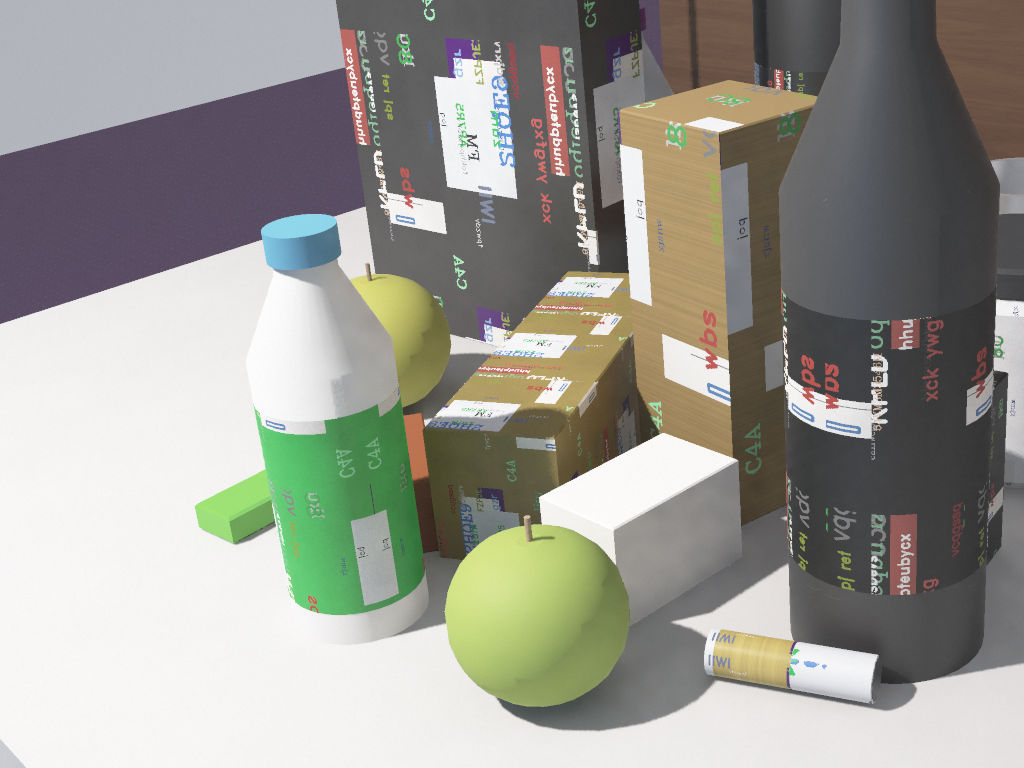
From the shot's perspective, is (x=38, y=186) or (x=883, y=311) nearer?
(x=883, y=311)

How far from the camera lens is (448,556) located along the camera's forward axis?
2.242 feet

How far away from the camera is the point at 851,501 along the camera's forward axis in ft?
1.77

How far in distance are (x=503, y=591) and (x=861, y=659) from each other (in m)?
0.14

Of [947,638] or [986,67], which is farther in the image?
[986,67]

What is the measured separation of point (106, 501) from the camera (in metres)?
0.77

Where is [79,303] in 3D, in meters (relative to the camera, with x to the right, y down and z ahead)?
(-0.312, -0.058, 1.066)

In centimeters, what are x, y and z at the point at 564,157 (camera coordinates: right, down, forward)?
(2.9, -12.5, 81.5)

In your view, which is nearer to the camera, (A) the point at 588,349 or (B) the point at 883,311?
(B) the point at 883,311

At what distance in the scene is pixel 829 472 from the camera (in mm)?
541

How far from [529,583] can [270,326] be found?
146 mm

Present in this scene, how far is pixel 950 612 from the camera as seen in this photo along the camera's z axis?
21.90 inches

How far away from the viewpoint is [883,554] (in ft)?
1.78

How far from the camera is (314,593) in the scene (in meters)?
0.62

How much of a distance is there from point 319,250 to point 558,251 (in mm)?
290

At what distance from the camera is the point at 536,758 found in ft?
1.79

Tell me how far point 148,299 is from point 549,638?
1.993ft

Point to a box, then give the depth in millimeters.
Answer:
(712,272), 639 millimeters
